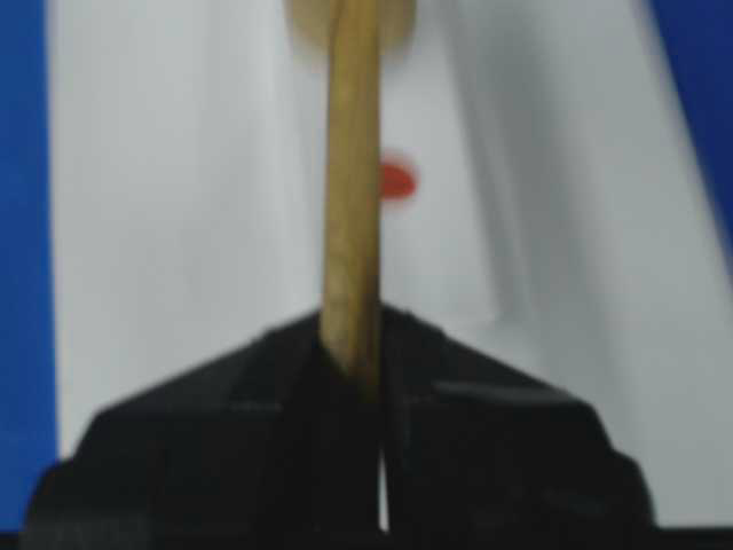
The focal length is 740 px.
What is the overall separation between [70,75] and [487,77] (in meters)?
0.161

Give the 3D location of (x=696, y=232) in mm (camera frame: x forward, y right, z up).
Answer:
(271, 122, 20)

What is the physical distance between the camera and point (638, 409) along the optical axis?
0.822 feet

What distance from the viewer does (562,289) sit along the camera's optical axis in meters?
0.262

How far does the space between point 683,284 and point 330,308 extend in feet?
0.599

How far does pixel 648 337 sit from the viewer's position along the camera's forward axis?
0.845 feet

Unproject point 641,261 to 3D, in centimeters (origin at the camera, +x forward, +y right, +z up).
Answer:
(26.6, 10.0, 0.9)

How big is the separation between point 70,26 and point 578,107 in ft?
0.663

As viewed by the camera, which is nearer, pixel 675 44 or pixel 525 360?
pixel 525 360

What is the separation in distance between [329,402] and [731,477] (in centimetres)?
18.3

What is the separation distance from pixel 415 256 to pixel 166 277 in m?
0.086

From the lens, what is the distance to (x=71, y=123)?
0.915 ft

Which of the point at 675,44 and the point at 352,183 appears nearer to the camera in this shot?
the point at 352,183

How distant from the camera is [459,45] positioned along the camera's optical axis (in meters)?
0.297

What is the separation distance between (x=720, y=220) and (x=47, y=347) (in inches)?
9.58

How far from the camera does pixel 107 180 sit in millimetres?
271

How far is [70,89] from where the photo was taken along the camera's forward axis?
0.932ft

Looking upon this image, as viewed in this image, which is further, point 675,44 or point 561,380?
point 675,44

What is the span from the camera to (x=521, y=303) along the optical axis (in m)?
0.260

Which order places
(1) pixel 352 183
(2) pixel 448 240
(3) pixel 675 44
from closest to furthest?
(1) pixel 352 183, (2) pixel 448 240, (3) pixel 675 44

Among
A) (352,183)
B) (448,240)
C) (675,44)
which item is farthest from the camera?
(675,44)

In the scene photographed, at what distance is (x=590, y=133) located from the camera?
0.931 ft

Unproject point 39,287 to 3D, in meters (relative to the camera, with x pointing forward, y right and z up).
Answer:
(0.258, -0.112, 0.000)
